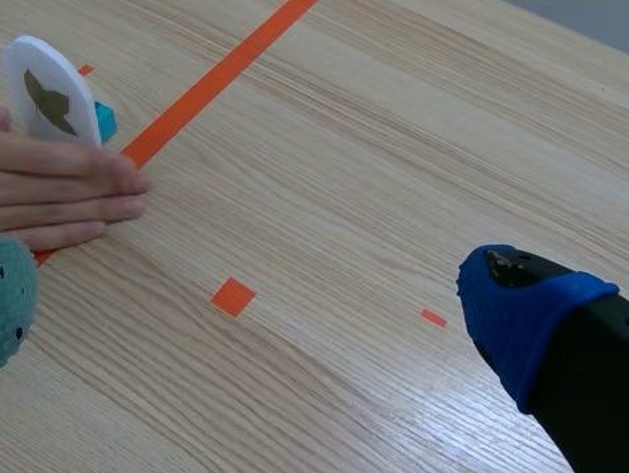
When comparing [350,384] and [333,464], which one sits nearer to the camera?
[333,464]

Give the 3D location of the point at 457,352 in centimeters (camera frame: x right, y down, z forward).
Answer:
(8.3, 6.8, 30.5)

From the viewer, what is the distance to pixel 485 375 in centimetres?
30.0

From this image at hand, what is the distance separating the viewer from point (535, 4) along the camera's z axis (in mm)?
1145

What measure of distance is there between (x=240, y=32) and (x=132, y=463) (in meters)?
0.330

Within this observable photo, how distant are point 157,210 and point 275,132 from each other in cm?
10.3

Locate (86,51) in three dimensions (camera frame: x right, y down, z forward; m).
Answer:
(-0.175, -0.143, 0.393)

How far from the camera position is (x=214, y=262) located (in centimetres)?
31.4

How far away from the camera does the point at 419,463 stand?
270 millimetres

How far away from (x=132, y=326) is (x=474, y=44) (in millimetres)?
364

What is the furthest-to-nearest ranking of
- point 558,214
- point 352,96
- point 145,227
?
point 352,96, point 558,214, point 145,227

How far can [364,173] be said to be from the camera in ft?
1.198

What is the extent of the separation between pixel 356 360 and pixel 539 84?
11.50 inches

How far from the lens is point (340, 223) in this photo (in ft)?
1.118

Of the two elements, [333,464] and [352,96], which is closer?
[333,464]

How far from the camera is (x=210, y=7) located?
17.20 inches

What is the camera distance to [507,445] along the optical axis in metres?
0.281

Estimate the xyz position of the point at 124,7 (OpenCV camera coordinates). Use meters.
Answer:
(-0.158, -0.189, 0.424)

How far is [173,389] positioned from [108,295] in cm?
6.8

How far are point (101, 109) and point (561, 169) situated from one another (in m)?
0.331

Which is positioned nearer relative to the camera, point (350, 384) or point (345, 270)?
point (350, 384)

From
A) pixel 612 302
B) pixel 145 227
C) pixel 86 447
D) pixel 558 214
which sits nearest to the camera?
pixel 612 302

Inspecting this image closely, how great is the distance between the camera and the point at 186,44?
409 mm
